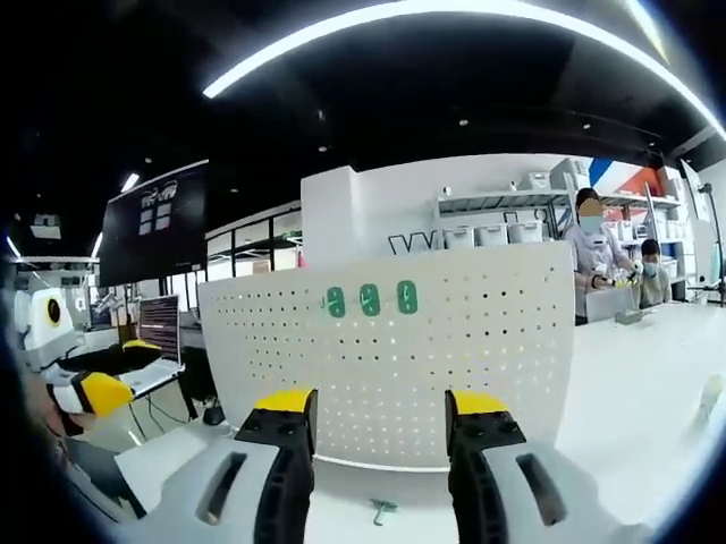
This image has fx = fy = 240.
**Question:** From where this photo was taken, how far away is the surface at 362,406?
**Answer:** 0.34 metres

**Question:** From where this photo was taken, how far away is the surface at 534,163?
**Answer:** 2.37 metres

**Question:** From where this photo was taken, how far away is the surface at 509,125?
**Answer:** 2.09 metres

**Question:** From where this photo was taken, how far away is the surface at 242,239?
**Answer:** 4.23 metres

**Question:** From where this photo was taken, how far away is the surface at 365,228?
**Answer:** 3.00 metres

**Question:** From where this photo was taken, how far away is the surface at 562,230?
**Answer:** 2.29 metres

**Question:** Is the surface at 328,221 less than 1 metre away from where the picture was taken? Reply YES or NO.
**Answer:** NO

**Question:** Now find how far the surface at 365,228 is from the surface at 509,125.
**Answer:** 2.28 metres

